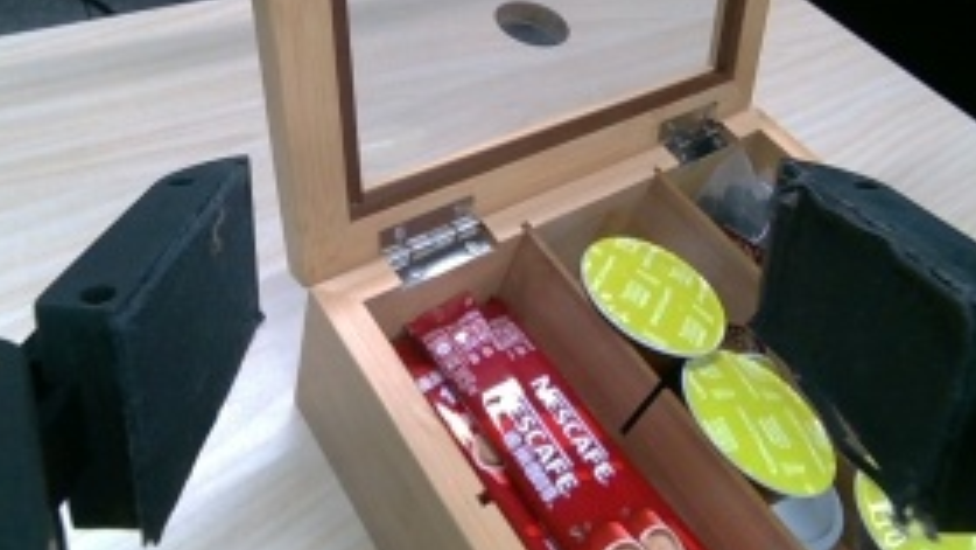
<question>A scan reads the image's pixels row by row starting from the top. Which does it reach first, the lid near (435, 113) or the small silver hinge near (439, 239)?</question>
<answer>The lid.</answer>
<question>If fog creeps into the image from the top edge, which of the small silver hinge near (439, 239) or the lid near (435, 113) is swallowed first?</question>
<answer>The lid.</answer>
